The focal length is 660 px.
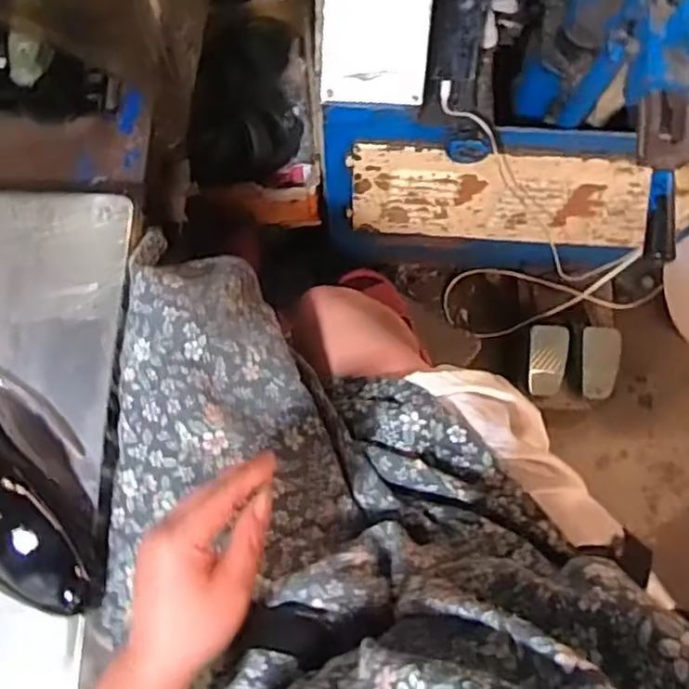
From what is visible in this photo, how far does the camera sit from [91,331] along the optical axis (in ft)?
2.100

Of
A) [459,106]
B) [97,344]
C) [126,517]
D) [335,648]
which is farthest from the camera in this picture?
[459,106]

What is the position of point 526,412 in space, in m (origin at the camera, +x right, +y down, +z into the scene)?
(0.196, 0.073, 0.703)

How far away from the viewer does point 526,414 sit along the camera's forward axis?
0.705m

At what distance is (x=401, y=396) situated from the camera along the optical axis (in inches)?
24.30

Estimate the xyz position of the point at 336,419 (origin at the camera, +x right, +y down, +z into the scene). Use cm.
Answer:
(-0.8, 7.2, 63.2)

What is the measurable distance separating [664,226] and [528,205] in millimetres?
473

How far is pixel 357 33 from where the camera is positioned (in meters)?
0.802

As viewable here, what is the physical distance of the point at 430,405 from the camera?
23.62 inches

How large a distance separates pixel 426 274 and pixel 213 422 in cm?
95.9

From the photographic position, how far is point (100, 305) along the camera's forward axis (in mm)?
648

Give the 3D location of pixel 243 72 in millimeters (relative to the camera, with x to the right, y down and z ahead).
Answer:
(-160, -432, 1043)

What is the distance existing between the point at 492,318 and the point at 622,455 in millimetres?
397

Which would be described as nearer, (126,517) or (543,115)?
(126,517)

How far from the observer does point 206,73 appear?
1085 mm

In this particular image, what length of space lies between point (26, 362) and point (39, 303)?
5.9 cm

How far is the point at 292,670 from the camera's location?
43.0cm

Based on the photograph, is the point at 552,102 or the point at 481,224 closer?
the point at 552,102

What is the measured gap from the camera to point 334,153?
0.935 m

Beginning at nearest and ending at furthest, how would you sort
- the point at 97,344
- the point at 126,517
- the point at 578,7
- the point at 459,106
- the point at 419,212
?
the point at 126,517, the point at 97,344, the point at 578,7, the point at 459,106, the point at 419,212

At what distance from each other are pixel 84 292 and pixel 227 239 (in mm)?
556

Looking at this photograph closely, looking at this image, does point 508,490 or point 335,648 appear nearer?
point 335,648

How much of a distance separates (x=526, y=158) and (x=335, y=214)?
13.70 inches
